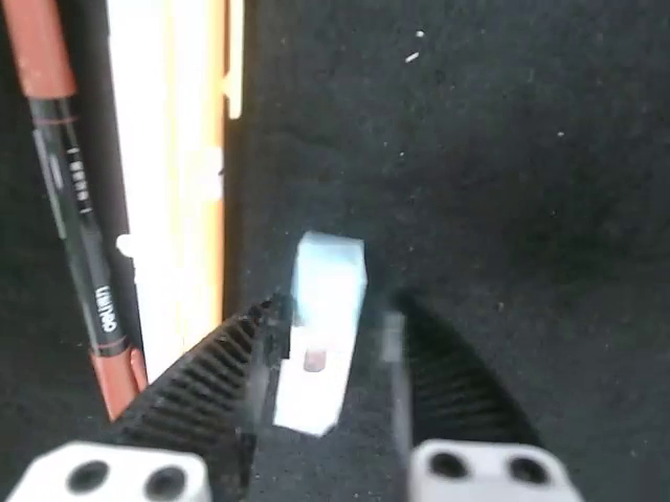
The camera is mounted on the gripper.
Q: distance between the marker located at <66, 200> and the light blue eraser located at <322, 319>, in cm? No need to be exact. 7 centimetres
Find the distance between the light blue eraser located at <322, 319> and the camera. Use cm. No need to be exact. 12 centimetres
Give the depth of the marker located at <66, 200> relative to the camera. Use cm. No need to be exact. 12 centimetres
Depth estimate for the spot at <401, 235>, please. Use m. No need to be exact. 0.12 metres
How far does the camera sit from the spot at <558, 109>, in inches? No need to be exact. 4 inches
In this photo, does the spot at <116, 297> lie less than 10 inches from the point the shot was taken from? Yes
